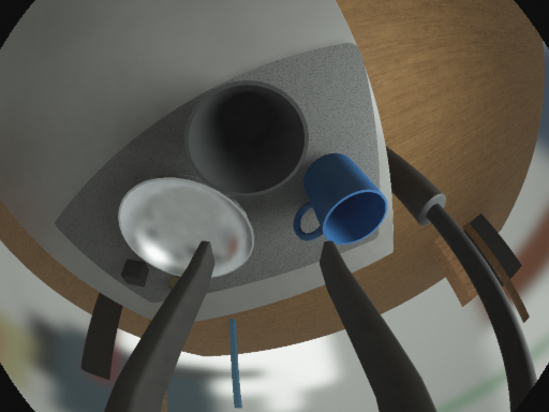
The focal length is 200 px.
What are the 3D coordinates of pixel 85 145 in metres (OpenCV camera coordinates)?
(-0.277, -0.089, 0.182)

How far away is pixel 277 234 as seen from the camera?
0.335 metres

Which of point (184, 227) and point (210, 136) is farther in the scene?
point (184, 227)

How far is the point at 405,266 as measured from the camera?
6.484 ft

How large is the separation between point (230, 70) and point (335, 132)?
14.8 centimetres

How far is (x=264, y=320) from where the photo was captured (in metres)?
2.312

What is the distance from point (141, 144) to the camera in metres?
0.203

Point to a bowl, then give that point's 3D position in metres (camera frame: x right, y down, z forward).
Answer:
(183, 222), at (-0.143, 0.026, 0.288)

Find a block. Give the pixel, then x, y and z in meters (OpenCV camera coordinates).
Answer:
(135,273), at (-0.286, 0.138, 0.318)

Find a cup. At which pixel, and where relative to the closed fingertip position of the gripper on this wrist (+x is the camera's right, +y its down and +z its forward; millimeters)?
(246, 138), offset (-29, -108, 104)

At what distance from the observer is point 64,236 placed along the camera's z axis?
10.84 inches

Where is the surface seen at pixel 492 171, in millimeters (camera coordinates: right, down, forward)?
(2459, -393, 1191)

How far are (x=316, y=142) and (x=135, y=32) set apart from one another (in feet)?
0.874

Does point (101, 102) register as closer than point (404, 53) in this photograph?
Yes

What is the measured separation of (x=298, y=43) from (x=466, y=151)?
5.844 feet

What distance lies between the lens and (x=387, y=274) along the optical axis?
78.07 inches

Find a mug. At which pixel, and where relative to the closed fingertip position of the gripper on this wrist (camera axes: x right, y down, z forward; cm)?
[331,190], offset (6.5, -4.6, 8.7)

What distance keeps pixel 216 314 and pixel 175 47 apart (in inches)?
26.36

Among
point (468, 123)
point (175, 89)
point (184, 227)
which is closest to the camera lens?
point (175, 89)

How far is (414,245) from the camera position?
168.1cm

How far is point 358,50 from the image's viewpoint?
16.5 cm
